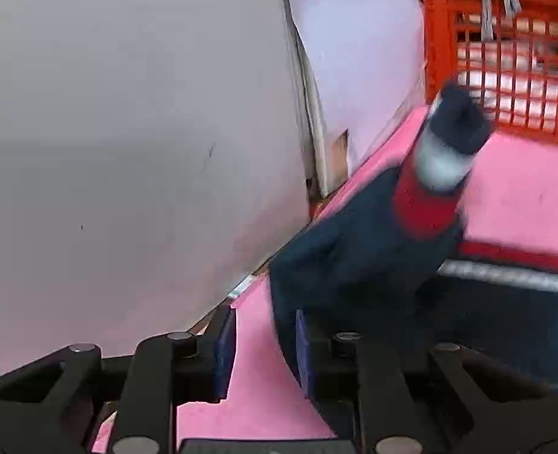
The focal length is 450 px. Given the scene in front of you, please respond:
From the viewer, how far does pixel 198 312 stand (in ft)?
0.740

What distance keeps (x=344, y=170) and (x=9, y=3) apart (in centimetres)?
24.3

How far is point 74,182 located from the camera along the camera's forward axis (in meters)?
0.155

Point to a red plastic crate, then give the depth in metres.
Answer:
(541,73), 0.324 metres

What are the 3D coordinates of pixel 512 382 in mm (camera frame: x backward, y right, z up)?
(-76, 46, -31)

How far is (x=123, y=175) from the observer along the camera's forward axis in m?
0.172

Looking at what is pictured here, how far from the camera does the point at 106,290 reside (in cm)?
17.7

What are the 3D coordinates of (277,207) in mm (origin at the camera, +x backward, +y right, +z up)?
(-260, -1, 11)

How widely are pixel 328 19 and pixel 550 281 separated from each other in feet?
0.662

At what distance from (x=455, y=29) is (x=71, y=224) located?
347 mm

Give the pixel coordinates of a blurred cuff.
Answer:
[442,157]

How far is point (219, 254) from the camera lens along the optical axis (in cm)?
22.8

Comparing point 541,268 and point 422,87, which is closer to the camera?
point 541,268

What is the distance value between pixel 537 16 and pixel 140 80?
1.048 ft

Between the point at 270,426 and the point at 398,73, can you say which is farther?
the point at 398,73

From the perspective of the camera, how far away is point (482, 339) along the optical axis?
0.183 m

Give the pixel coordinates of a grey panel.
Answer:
(32, 61)

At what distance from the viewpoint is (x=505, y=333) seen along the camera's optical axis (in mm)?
182

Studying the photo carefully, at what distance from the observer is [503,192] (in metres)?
0.278

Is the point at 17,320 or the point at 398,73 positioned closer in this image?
the point at 17,320
